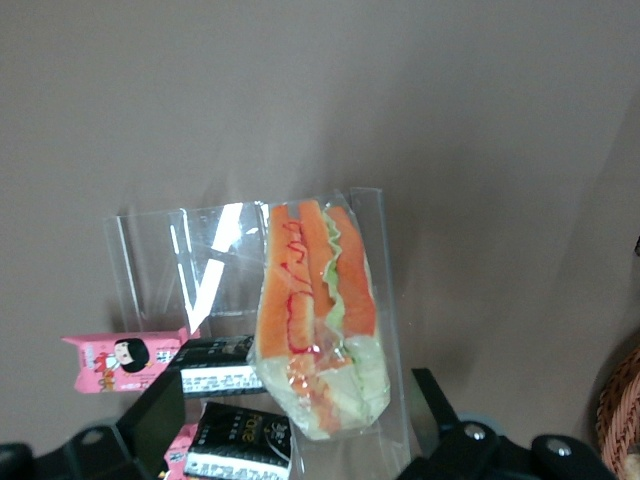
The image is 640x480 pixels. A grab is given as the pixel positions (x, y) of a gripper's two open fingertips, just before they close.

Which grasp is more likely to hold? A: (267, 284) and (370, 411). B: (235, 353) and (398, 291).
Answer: B

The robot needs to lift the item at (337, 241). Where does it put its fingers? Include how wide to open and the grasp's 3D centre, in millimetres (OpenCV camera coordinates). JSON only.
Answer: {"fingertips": [[237, 363], [403, 336]], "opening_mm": 77, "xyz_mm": [-2, 50, 175]}

